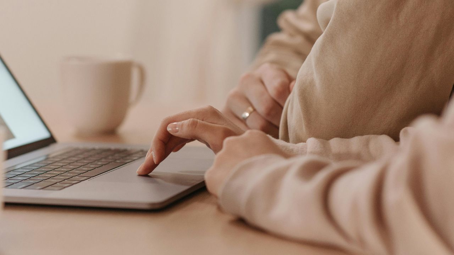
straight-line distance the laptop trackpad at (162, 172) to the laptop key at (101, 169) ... 67 millimetres.
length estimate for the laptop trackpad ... 123 millimetres.
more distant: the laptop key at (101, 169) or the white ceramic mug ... The white ceramic mug.
